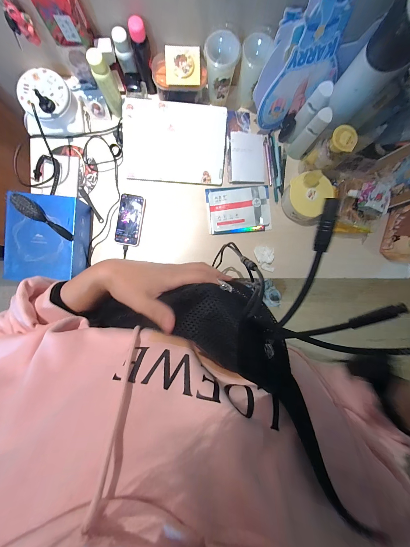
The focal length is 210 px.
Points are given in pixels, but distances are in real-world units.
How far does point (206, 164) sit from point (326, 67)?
0.39 meters

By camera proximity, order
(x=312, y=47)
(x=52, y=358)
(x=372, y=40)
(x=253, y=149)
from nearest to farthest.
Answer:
1. (x=52, y=358)
2. (x=372, y=40)
3. (x=312, y=47)
4. (x=253, y=149)

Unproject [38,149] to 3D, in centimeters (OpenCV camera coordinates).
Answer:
(-51.8, -38.4, 65.4)

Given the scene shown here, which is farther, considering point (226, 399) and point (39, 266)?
point (39, 266)

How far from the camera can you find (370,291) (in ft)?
5.29

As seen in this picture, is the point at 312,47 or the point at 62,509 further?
the point at 312,47

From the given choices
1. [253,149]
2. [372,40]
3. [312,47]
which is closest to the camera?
[372,40]

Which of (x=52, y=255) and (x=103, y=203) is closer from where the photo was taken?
(x=52, y=255)

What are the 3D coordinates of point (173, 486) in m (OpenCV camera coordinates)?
(-0.019, 0.130, 0.129)

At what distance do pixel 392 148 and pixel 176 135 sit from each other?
0.65 meters

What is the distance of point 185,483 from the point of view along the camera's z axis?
12.8 cm

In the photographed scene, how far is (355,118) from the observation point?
625 millimetres

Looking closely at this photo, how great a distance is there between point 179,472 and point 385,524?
162 mm

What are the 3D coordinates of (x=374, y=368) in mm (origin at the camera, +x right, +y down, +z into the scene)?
(233, 130, 290)

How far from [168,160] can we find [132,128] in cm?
13.2

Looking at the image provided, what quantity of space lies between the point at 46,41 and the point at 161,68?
301 mm

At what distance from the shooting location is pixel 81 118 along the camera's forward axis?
635mm

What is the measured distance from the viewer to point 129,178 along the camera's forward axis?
649 mm

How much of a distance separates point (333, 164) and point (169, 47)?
0.54 meters

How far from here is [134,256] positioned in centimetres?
68.8

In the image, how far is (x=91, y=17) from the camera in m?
0.50

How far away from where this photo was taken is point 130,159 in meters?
0.64

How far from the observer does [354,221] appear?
0.61 m
